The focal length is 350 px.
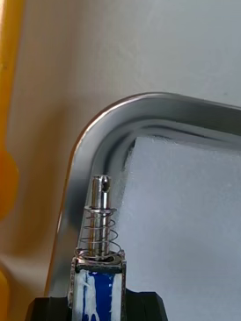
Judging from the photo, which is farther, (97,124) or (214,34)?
(214,34)

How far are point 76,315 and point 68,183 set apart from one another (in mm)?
72

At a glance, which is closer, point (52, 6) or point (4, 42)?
point (4, 42)

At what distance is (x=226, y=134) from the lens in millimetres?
154

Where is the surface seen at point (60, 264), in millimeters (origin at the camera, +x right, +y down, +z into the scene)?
(-29, 49, 164)

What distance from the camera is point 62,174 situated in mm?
188

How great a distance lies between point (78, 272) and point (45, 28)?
0.426 ft

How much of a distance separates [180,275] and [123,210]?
4.8 centimetres

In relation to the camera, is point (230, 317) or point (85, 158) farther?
point (230, 317)

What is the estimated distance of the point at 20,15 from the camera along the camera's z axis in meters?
0.17

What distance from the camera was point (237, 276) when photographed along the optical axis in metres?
0.19

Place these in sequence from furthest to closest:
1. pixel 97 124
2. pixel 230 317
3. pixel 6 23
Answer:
1. pixel 230 317
2. pixel 97 124
3. pixel 6 23

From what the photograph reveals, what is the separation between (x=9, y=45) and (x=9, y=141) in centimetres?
8.0

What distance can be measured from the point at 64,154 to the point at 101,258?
98 millimetres

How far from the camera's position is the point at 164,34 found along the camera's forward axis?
0.570 ft

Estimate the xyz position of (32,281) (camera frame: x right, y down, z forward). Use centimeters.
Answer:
(-5.1, 7.0, 20.0)

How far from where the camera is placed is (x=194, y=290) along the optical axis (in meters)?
0.20

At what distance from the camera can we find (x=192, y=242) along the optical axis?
0.19m

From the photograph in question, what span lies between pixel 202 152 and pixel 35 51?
102 mm

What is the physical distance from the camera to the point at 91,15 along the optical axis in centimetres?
17.2

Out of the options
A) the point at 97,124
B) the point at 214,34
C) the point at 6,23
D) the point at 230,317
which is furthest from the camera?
the point at 230,317

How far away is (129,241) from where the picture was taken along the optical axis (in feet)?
0.62

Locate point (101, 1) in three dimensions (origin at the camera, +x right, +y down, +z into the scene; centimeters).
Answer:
(-1.0, -8.1, 17.1)
